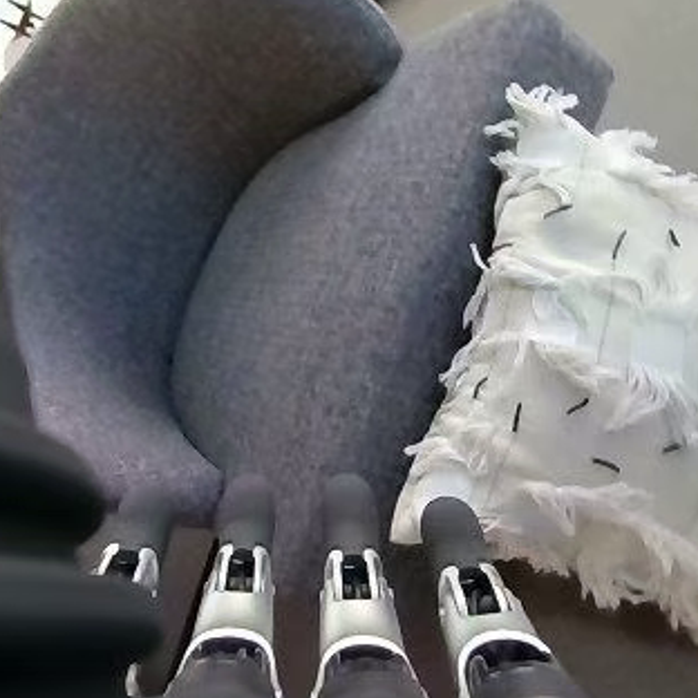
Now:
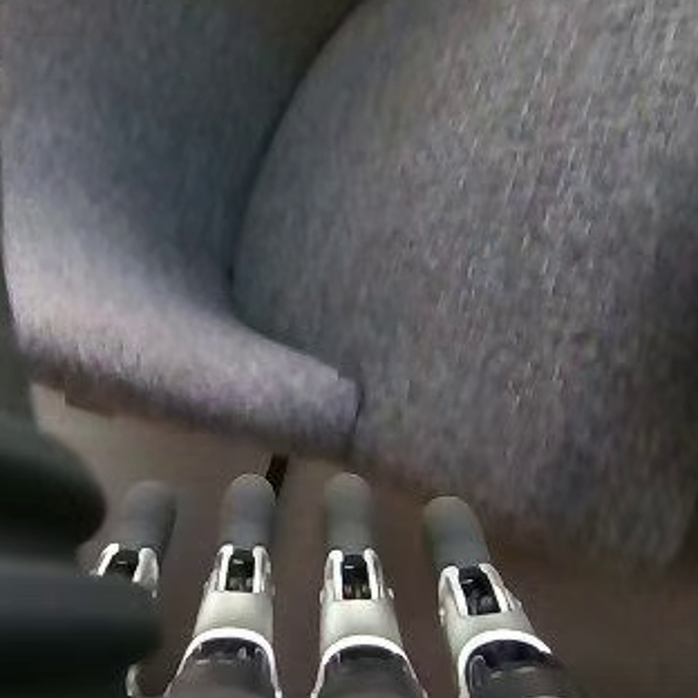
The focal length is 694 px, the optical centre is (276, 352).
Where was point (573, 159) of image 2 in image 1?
[339, 341]
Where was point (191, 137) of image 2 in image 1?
[142, 253]
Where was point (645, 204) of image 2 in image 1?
[367, 382]
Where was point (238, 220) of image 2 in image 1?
[178, 318]
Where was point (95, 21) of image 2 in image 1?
[67, 168]
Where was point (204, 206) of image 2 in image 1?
[151, 307]
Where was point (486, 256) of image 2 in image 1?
[290, 398]
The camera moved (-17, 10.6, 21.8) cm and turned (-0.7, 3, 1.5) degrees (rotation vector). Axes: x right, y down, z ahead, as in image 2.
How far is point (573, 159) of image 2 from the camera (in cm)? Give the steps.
Same point in image 1: (339, 341)
Lens distortion: small
Without the rotation = (339, 341) rotated by (0.7, -3, -1.5) degrees = (302, 331)
Parallax in x = 302 − 573 = -271 px
Pixels from centre = 302 − 276 = 26 px
Depth = (focal length × move right − pixels from centre × move ahead) ÷ parallax = (694 × (-17) − 26 × 21.8) ÷ (-271) = (-11798 − 566.8) ÷ (-271) = -12364.8 ÷ (-271) = 45.6 cm
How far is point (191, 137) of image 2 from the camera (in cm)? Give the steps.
Same point in image 1: (142, 253)
Lens distortion: small
Without the rotation = (142, 253) rotated by (0.7, -3, -1.5) degrees = (101, 247)
Parallax in y = 247 − 137 = 110 px
Pixels from centre = 247 − 352 = -105 px
Depth = (focal length × move down − pixels from centre × move ahead) ÷ parallax = (694 × 10.6 − (-105) × 21.8) ÷ 110 = (7356.4 − (-2289)) ÷ 110 = 9645.4 ÷ 110 = 87.7 cm
